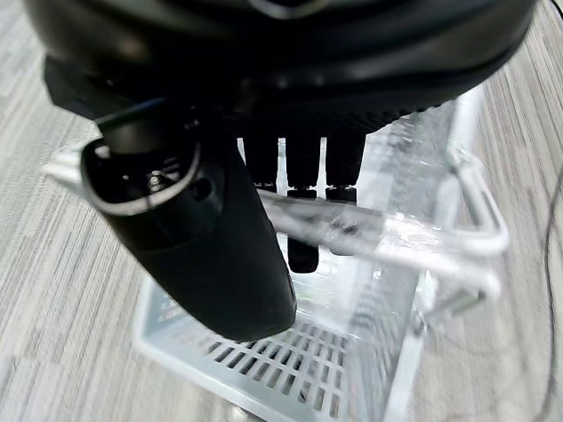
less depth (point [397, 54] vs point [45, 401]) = point [397, 54]
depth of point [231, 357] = 29.6 cm
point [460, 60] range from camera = 5.6 cm
